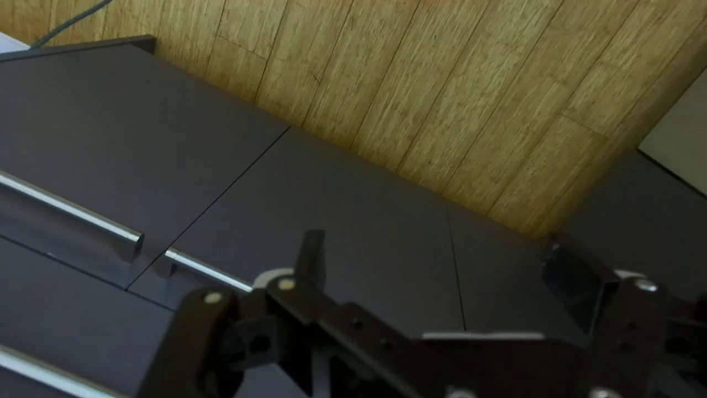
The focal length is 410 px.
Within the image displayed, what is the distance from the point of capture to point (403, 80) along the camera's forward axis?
3.153 feet

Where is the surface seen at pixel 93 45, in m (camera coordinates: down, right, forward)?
(-0.328, -0.557, 0.858)

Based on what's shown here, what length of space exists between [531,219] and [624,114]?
1.062 feet

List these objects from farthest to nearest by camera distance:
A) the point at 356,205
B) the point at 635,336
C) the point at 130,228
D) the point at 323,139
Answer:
the point at 323,139
the point at 356,205
the point at 130,228
the point at 635,336

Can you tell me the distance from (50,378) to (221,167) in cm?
41.3

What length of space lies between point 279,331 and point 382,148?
3.097 feet

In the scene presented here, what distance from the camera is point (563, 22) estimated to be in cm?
86.8

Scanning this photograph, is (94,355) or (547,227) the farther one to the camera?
(547,227)

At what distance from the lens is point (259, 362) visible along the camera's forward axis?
11.7 cm

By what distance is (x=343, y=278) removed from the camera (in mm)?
571

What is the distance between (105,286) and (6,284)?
7.7 cm

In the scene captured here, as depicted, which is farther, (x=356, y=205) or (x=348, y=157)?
(x=348, y=157)

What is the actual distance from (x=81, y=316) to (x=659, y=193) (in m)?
0.900

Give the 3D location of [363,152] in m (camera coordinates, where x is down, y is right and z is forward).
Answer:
(-0.126, 0.016, 1.050)

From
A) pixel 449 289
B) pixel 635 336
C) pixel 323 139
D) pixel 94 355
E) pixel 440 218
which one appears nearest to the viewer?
pixel 635 336

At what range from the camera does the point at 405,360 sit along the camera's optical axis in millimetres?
79

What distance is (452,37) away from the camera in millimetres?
908

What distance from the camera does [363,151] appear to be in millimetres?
1050

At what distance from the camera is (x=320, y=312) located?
3.87 inches

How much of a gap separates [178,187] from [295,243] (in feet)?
0.608

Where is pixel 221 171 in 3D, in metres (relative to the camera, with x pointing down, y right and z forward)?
(-0.048, -0.221, 0.661)

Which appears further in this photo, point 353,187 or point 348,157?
point 348,157

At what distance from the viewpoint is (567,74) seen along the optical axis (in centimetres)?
91.1
